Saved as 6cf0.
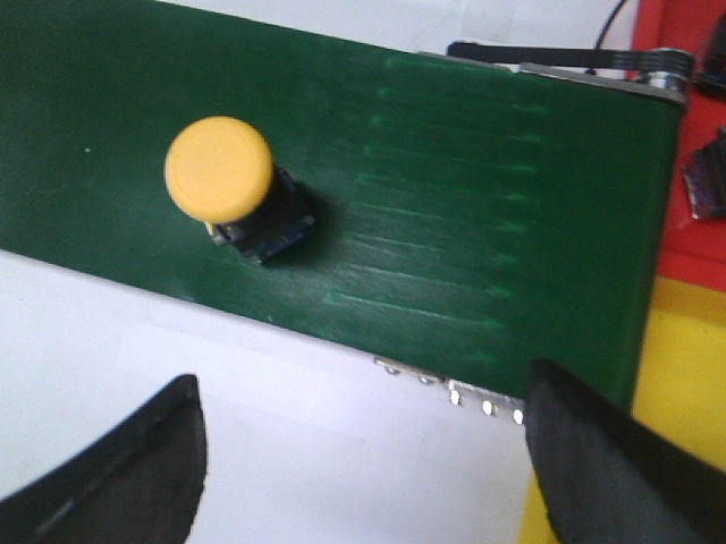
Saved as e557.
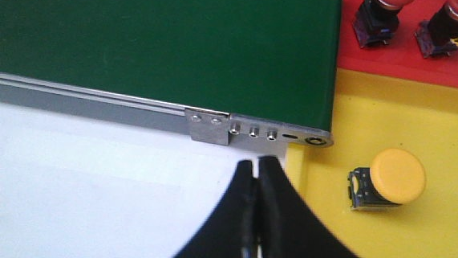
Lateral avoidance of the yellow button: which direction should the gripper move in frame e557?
Left.
